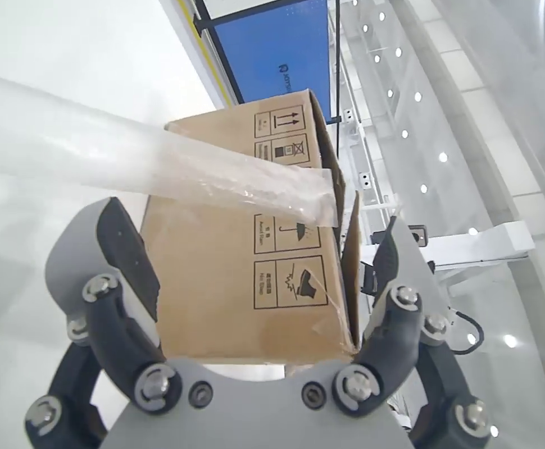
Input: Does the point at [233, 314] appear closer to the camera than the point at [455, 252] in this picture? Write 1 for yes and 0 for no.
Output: 1
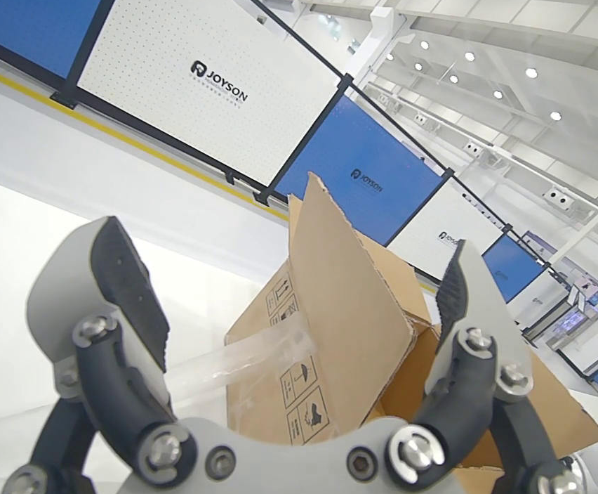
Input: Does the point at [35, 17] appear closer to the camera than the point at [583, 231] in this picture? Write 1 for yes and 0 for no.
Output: 1
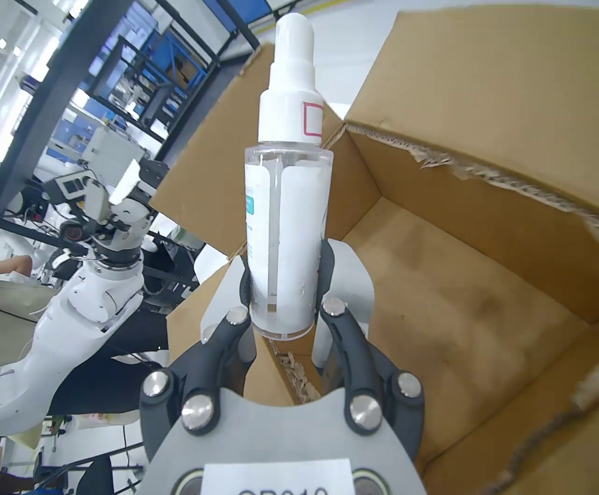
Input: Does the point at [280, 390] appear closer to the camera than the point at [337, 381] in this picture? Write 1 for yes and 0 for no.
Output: 0
